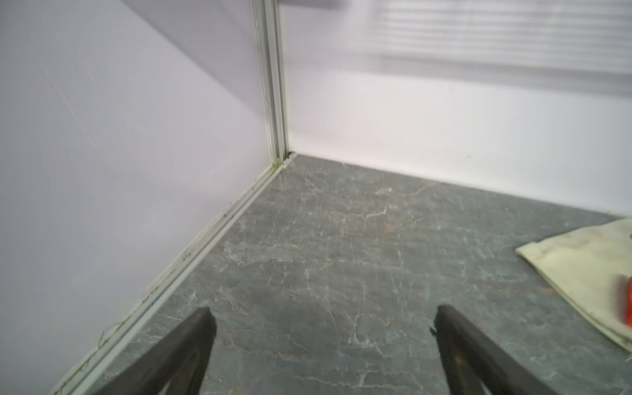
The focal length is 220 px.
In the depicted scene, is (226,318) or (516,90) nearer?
(226,318)

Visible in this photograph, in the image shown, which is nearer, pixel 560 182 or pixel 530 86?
pixel 530 86

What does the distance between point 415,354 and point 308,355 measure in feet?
0.33

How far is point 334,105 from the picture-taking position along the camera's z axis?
0.46 metres

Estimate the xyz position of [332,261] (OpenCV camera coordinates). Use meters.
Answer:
(0.016, 0.082, 0.293)

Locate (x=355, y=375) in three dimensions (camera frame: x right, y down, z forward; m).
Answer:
(0.031, 0.152, 0.199)

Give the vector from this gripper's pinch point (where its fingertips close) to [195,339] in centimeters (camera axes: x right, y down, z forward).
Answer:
(-4.6, 0.0, -1.2)

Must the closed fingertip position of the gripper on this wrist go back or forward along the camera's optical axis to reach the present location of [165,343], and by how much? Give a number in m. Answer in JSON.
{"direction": "back", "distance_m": 0.022}

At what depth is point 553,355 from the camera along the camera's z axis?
211 mm

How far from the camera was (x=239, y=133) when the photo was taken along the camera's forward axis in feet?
1.32

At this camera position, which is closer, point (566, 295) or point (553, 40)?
point (566, 295)

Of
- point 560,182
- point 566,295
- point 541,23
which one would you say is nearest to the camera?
point 566,295

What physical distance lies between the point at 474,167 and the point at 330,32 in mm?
363

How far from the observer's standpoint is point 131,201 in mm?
249

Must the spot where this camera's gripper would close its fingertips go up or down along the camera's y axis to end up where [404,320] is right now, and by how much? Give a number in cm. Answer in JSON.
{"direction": "down", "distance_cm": 7.4}

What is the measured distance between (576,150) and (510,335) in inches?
13.45

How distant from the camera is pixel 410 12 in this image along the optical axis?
0.35 metres

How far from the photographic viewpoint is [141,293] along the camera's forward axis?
0.918 feet

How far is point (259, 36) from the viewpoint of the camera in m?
0.41

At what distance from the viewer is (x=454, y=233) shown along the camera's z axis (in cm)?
33.1

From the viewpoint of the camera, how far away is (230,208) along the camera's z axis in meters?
0.38

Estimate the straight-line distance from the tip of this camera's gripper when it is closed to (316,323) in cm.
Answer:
15.8

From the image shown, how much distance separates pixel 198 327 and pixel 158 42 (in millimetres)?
295

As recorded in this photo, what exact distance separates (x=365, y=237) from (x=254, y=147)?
28.1 centimetres

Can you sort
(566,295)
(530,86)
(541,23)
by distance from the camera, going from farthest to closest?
(530,86) → (541,23) → (566,295)

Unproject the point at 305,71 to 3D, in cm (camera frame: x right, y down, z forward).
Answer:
(-2.9, -23.3, 45.0)

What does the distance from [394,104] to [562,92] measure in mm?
247
